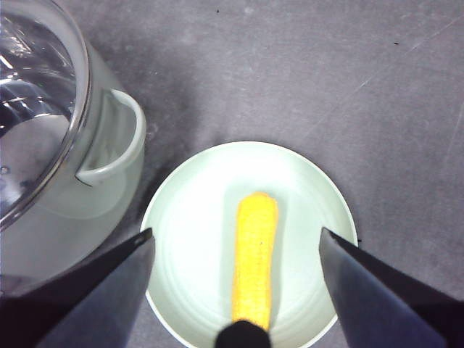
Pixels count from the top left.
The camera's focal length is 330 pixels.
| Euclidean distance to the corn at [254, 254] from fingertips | 156mm |
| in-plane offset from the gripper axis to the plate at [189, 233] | 48mm to the left, then 102mm down |
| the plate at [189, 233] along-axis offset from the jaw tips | 167mm |
